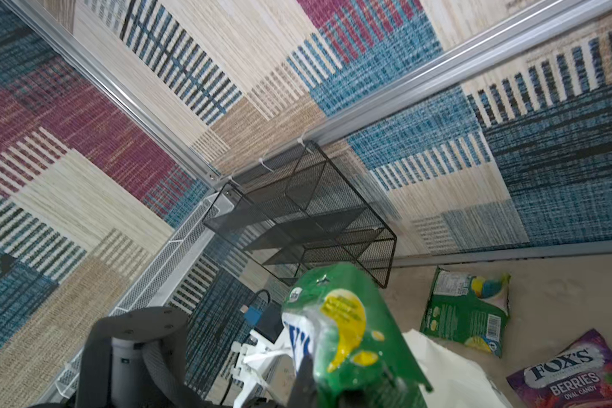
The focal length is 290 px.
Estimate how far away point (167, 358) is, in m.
0.224
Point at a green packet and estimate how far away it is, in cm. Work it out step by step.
Location: (467, 305)
Opposite edges: (460, 342), (477, 276)
Apparent size = √((477 − 460)² + (342 − 276)²) = 68 px
Real size ≈ 11.3 cm
Depth = focal length × real size ÷ apparent size = 290 × 11.3 ÷ 68 = 48.2 cm
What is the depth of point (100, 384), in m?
0.212
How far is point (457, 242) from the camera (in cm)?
63.2
